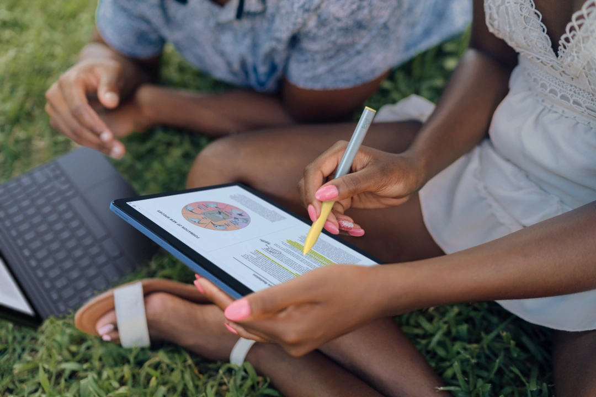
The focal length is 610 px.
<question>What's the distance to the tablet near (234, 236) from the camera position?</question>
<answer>0.601 m</answer>
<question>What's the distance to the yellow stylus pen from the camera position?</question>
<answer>0.601 m</answer>
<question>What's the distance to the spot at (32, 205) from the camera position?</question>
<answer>0.863 m</answer>
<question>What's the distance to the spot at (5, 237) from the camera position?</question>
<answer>0.826 m</answer>
